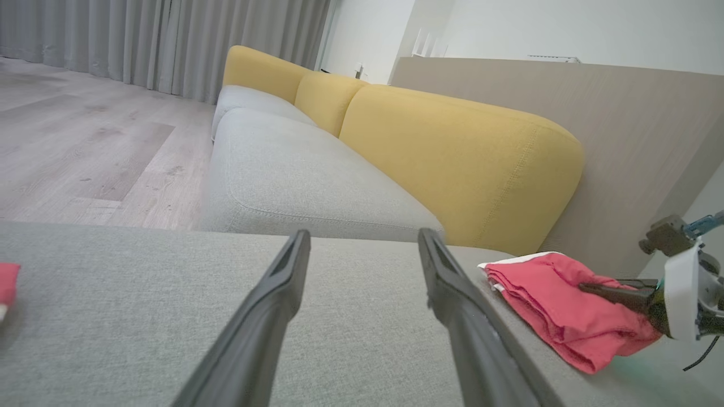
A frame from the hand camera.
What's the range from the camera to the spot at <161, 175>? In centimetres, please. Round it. approx. 117 centimetres
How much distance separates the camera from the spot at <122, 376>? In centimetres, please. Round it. approx. 15 centimetres
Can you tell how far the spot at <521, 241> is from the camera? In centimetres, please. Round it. approx. 77 centimetres
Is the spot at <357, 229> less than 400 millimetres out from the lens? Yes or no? no
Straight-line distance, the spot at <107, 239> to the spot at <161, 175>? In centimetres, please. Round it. approx. 114 centimetres
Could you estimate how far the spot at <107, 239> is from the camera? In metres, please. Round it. approx. 0.24 metres
